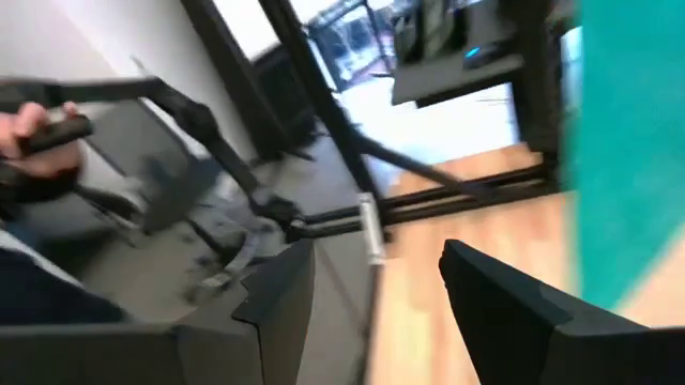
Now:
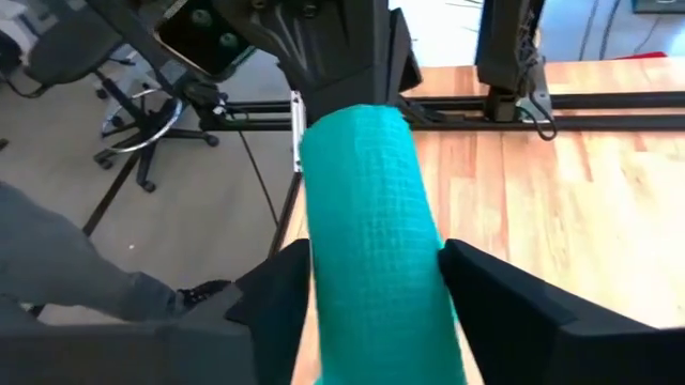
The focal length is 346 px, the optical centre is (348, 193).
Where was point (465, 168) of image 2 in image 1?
[537, 232]
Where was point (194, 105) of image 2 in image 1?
[277, 221]
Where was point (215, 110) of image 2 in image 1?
[293, 223]
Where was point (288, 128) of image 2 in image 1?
[359, 228]
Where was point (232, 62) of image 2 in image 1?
moved
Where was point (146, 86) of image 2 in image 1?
[221, 224]
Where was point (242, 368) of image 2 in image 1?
on the gripper
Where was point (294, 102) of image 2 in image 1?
[365, 202]
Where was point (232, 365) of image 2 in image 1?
on the gripper
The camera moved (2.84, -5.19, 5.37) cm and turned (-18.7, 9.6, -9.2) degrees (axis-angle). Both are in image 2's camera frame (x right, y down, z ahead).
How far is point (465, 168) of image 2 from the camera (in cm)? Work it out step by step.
Match in image 1: (537, 232)
Lens distortion: small
With the camera's turn undone = (537, 232) rotated by (18.7, -9.6, 9.2) degrees = (469, 143)
Shift in y = 143 - 168 = -25 px
Pixels from centre = 143 - 193 = -50 px
Depth = (focal length · move down - pixels from centre · move ahead) / shift = (346 · (-5.19) - (-50) · 5.37) / (-25) = (-1795.74 - (-268.5)) / (-25) = -1527.24 / (-25) = 61.1 cm
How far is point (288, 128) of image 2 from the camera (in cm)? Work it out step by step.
Match in image 1: (359, 228)
Lens distortion: small
With the camera's turn undone = (359, 228) rotated by (18.7, -9.6, 9.2) degrees = (303, 110)
Shift in y = 110 - 128 = -18 px
Pixels from centre = 110 - 193 = -83 px
Depth = (focal length · move down - pixels from centre · move ahead) / shift = (346 · (-5.19) - (-83) · 5.37) / (-18) = (-1795.74 - (-445.71)) / (-18) = -1350.03 / (-18) = 75.0 cm
